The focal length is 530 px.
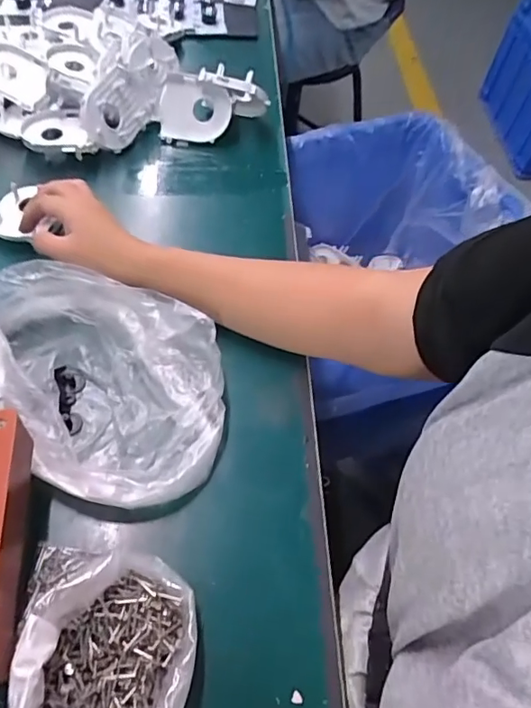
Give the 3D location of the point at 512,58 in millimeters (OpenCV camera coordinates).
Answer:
(649, -783, 1524)

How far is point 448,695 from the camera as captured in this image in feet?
0.80

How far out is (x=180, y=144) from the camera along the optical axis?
1.984ft

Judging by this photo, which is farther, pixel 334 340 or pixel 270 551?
pixel 334 340

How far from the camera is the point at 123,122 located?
1.861 feet

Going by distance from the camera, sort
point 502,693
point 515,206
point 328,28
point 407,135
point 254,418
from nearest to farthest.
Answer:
point 502,693 → point 254,418 → point 515,206 → point 407,135 → point 328,28

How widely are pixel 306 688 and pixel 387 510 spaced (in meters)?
0.28

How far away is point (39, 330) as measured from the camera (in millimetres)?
425

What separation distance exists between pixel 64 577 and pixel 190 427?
0.14 meters

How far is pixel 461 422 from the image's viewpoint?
292 millimetres

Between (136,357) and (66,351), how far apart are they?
59 mm

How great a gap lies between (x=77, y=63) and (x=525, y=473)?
0.61 meters

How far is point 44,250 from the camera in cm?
45.0

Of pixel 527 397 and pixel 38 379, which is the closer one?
pixel 527 397

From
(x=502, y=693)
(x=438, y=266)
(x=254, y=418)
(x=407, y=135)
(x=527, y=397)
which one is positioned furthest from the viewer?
(x=407, y=135)

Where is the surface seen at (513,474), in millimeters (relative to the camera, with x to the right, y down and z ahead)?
(114, 57, 255)

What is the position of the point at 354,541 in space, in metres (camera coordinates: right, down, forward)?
(0.090, 0.194, 0.543)

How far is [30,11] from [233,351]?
59.6cm

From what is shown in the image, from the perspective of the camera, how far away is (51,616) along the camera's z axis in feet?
0.94

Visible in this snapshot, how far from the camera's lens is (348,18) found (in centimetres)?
113.4

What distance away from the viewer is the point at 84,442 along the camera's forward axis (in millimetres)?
387

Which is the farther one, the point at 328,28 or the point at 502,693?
the point at 328,28

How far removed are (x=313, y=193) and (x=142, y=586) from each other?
779 mm
